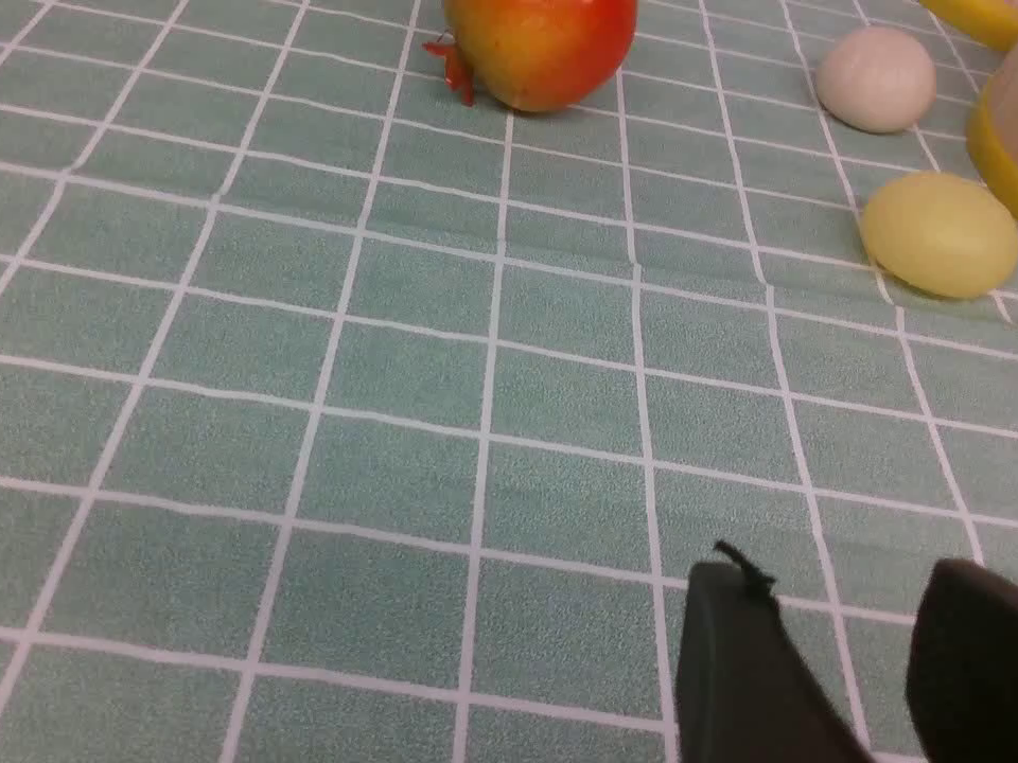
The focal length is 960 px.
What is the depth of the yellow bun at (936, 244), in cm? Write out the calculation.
True size ≈ 4.2 cm
Endpoints: (918, 289), (963, 178)
Size in pixels = √((963 - 918)² + (289 - 178)²) = 120 px
Depth = focal length · true size / size in pixels = 960 · 4.2 / 120 = 33.6 cm
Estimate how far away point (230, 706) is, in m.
0.211
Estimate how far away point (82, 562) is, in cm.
22.8
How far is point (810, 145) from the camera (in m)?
0.426
